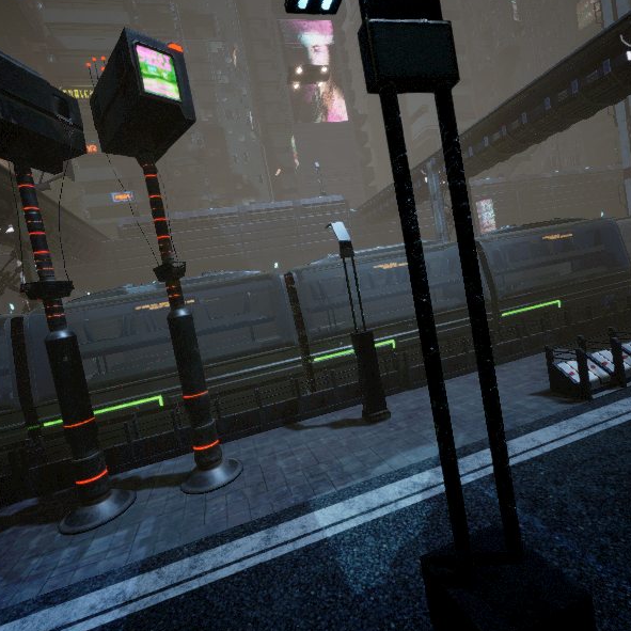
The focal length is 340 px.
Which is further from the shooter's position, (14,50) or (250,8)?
(250,8)

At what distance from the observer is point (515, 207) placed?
147ft

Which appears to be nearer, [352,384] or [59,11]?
[352,384]

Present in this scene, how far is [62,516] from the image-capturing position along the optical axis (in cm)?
749

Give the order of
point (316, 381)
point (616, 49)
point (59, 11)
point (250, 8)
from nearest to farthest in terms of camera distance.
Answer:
point (316, 381) → point (616, 49) → point (59, 11) → point (250, 8)

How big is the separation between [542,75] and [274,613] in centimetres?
2259

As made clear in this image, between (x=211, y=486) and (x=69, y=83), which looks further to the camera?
(x=69, y=83)

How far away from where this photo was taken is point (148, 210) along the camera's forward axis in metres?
41.4

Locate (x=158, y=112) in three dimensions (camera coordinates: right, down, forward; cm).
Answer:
(-325, -419, 694)

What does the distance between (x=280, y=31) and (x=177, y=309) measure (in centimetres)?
7640

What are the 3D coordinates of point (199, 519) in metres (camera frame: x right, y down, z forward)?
(-2.21, 3.86, 6.50)

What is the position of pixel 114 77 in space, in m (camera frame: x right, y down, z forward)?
(-4.09, -4.85, 6.82)

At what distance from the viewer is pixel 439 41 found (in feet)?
4.52

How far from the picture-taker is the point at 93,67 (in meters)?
39.1

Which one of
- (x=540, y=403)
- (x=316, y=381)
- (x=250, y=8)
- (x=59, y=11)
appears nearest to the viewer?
(x=540, y=403)

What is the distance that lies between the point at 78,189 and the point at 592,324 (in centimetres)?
5160

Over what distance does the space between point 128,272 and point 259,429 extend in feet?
92.1

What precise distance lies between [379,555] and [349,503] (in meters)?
1.31

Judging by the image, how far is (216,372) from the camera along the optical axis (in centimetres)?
1121

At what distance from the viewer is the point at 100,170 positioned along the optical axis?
130ft

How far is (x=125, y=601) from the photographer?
489 cm

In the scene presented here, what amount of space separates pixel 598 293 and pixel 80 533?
67.7 ft

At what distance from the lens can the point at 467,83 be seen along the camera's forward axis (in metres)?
62.1
